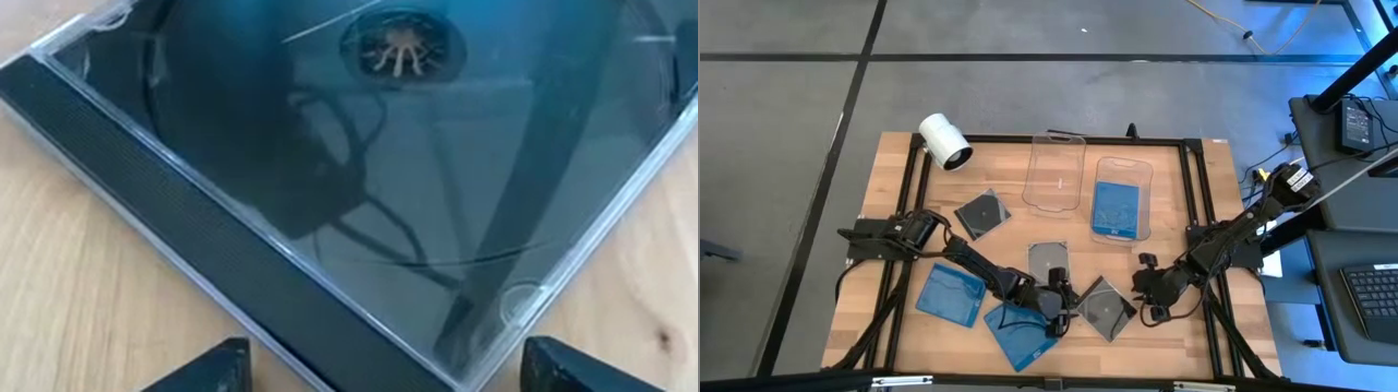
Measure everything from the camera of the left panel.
Find the depth of the spot at pixel (x=217, y=52). In centimetres, please. 16 centimeters
Find the depth of the spot at pixel (x=179, y=264). In centimetres, please. 12 centimeters
Find the depth of the spot at pixel (x=195, y=18). In centimetres, please. 16 centimeters
